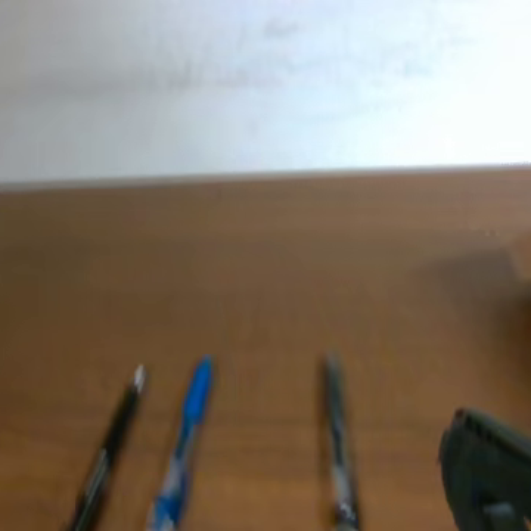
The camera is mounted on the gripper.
To grasp the blue pen seen at column 168, row 502, the jaws have to slide left.
The remaining forward travel before the fingers are even with the dark pen seen at column 93, row 491 is 0.118 metres.
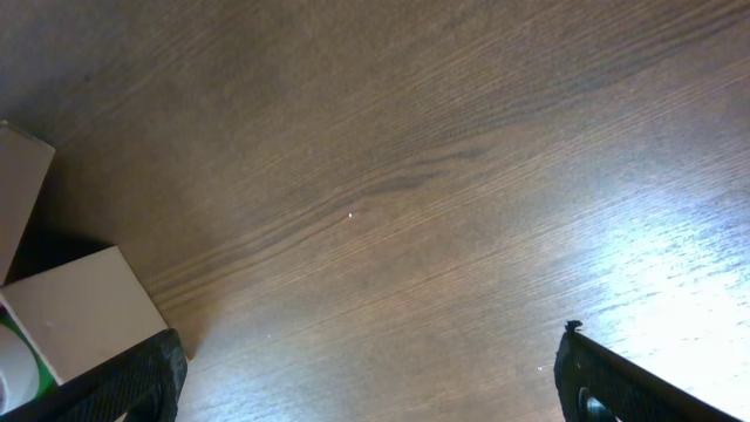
To grasp the white tape roll, the jaws have to slide left.
The remaining forward travel before the fingers are even with the white tape roll is 0.167 metres.
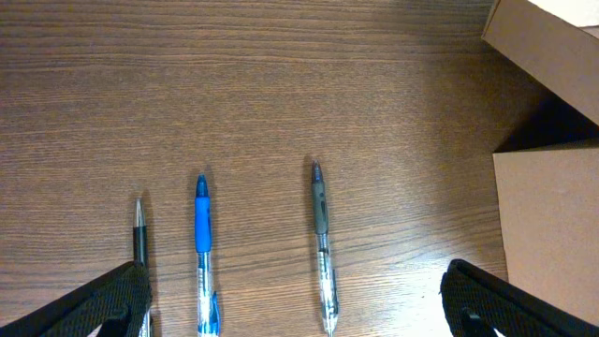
To grasp the blue pen, the jaws have to slide left.
The remaining forward travel before the fingers are even with the box seen at column 541, row 32 is 0.149 metres.
